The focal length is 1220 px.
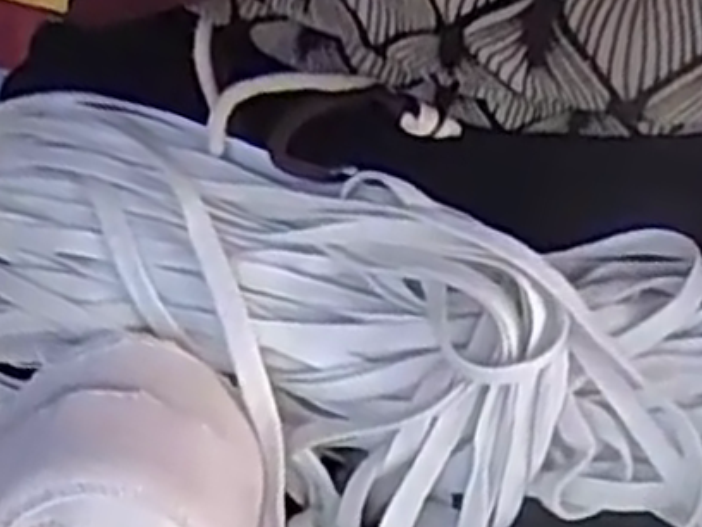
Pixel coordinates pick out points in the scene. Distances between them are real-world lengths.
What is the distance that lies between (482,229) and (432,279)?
2.0 cm

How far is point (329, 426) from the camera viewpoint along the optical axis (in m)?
0.352

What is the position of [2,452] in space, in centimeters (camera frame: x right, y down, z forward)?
(-9.2, 5.0, 31.9)

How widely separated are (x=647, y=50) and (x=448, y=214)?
11.0cm

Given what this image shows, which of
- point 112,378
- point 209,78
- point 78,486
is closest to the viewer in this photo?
point 78,486

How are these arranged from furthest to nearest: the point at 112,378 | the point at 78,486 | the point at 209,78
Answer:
the point at 209,78
the point at 112,378
the point at 78,486

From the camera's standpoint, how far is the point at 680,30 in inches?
9.26

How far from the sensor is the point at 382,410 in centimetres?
34.8

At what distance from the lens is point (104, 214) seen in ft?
1.215

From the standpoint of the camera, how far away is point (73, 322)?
1.201 feet

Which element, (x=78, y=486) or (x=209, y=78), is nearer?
(x=78, y=486)

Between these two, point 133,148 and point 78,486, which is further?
point 133,148

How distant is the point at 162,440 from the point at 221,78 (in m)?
0.113

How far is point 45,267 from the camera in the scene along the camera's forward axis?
1.226 feet

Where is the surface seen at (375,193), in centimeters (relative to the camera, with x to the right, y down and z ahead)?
(0.7, -1.9, 35.2)

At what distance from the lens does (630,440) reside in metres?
0.335

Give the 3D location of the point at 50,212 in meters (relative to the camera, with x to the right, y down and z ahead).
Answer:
(-0.093, -0.015, 0.379)

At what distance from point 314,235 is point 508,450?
8.4 centimetres

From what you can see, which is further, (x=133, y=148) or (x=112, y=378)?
(x=133, y=148)

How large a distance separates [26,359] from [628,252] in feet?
0.594

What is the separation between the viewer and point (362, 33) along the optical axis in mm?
302

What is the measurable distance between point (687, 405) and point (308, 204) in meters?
0.122

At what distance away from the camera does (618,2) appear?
237mm
